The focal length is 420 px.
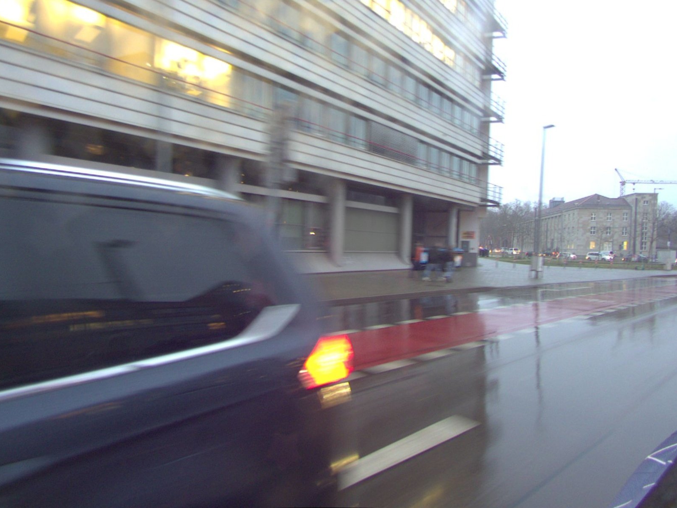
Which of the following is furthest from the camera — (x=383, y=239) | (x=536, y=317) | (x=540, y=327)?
(x=383, y=239)

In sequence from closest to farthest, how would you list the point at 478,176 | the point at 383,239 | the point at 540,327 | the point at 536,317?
the point at 540,327 < the point at 536,317 < the point at 383,239 < the point at 478,176

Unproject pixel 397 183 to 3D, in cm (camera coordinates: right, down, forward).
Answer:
(320, -354, 2212)

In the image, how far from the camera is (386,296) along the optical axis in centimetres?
1325

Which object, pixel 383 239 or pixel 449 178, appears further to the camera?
pixel 449 178

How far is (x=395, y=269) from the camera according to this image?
2282 cm

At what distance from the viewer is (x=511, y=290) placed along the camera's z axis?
54.2 feet

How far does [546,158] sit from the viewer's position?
2503cm

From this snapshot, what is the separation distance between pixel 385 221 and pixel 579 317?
14.1 m

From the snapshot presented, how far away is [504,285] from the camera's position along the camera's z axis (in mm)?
18366

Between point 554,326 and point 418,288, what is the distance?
258 inches

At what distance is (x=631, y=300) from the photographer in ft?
44.5

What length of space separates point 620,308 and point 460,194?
16766 mm

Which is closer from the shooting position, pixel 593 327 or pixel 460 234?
pixel 593 327

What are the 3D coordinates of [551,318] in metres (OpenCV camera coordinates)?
(4.91, 1.41, 9.72)

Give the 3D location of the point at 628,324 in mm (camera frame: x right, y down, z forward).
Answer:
(6091, 1418, 8935)

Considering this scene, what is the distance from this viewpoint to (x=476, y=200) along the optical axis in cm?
2939

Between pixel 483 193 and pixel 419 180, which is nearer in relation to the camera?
pixel 419 180

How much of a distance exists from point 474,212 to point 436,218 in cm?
305

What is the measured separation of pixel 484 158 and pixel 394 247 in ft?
35.3

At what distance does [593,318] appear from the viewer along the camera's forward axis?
9735 mm

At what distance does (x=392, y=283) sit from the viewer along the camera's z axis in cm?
1595

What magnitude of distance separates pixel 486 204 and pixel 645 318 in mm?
25446
